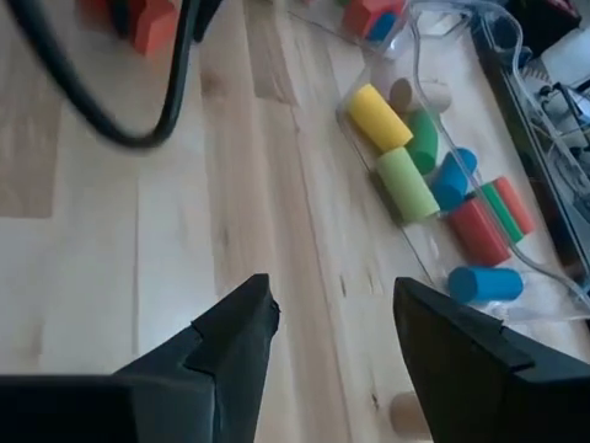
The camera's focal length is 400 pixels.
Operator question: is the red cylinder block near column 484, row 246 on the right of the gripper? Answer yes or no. Yes
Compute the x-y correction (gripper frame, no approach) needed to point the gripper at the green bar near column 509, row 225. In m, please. Right 0.182 meters / down 0.077 meters
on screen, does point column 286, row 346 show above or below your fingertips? Below
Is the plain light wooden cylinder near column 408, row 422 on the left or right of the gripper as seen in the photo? Right
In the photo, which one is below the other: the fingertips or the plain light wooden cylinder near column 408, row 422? The plain light wooden cylinder near column 408, row 422
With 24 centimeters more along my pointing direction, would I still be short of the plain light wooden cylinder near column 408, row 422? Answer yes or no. No
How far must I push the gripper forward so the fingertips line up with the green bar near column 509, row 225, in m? 0.248 meters
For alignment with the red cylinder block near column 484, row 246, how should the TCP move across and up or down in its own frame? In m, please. Right 0.154 meters / down 0.090 meters
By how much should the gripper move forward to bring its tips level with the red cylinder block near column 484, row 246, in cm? 23.1 centimeters
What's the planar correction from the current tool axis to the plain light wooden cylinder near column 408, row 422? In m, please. Right 0.058 meters / down 0.152 meters
